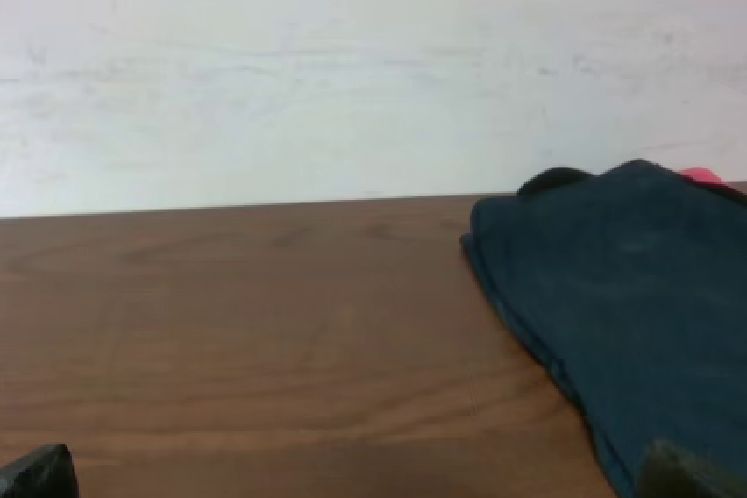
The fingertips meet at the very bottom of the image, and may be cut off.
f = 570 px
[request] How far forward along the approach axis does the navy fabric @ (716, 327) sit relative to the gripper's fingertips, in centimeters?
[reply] Approx. 25 centimeters
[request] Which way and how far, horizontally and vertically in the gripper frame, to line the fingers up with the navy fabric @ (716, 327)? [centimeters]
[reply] Right 24 centimeters, down 11 centimeters
